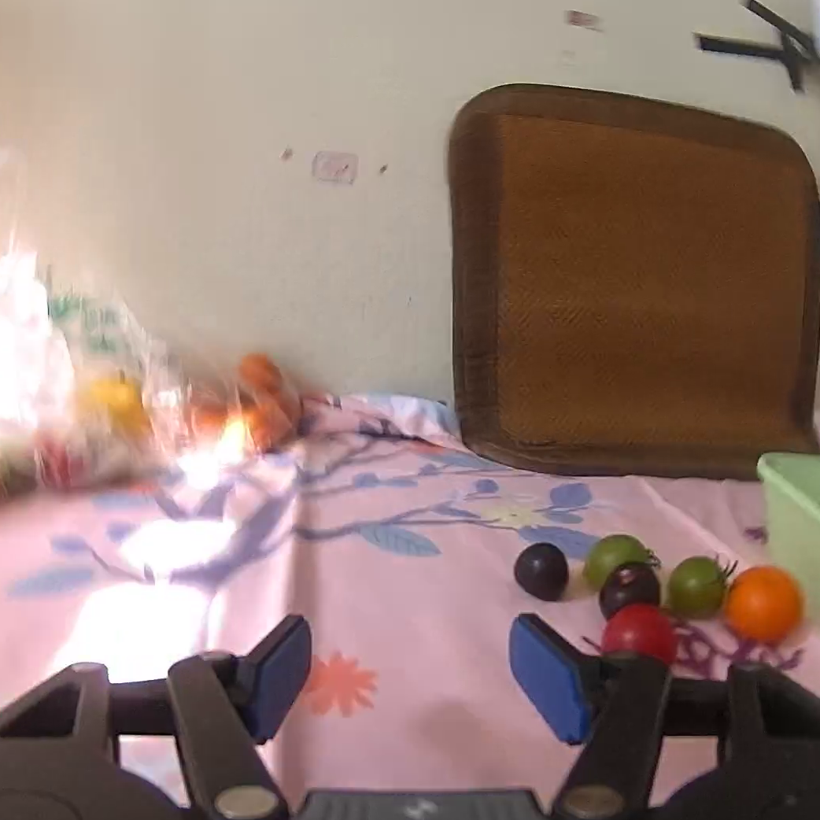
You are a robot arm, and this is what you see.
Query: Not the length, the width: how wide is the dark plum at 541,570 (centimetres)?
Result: Looks like 2.5 centimetres.
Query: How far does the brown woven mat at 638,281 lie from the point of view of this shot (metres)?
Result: Looks like 0.446 metres.
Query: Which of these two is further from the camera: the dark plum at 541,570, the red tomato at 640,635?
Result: My answer is the dark plum.
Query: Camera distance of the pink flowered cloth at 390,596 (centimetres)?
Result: Somewhere near 24.2 centimetres.
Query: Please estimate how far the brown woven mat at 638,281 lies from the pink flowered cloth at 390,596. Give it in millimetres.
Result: Around 358 millimetres.
